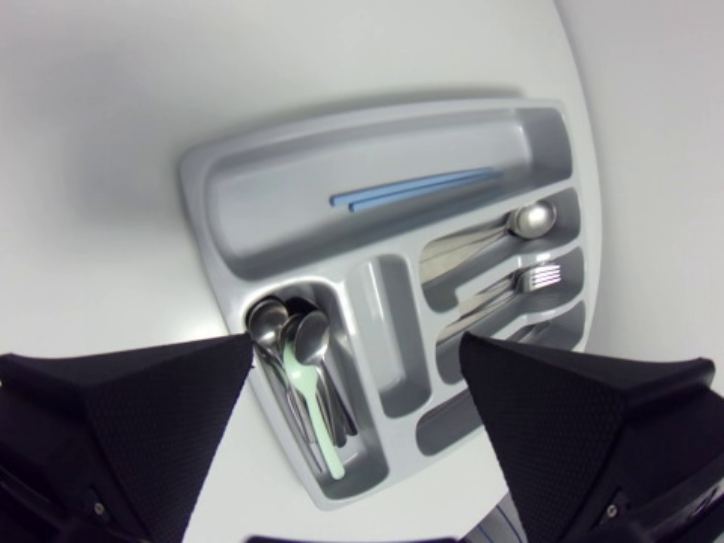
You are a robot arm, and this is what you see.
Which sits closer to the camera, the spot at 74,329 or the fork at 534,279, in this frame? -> The spot at 74,329.
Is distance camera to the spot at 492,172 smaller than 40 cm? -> Yes.
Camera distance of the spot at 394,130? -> 24 cm.
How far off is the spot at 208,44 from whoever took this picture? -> 18 cm.
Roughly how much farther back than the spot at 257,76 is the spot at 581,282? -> 13 cm.
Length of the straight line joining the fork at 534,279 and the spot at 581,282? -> 6 cm.
